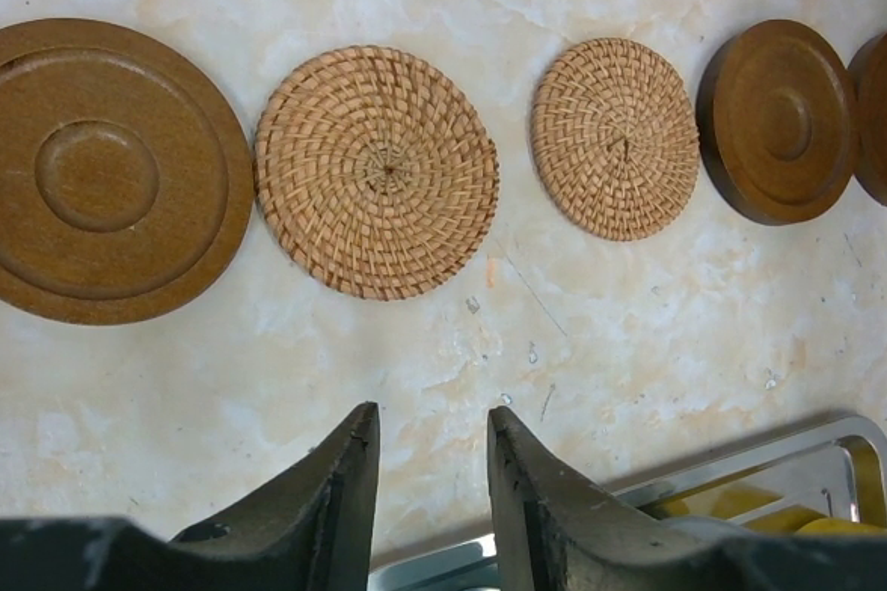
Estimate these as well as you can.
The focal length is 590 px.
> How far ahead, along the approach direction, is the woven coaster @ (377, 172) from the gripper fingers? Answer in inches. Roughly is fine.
5
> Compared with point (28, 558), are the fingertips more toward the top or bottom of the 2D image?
top
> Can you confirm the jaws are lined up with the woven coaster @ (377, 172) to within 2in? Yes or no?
yes
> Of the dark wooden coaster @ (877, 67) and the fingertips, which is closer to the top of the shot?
the dark wooden coaster @ (877, 67)
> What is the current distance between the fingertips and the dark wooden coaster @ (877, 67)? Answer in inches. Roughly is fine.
15
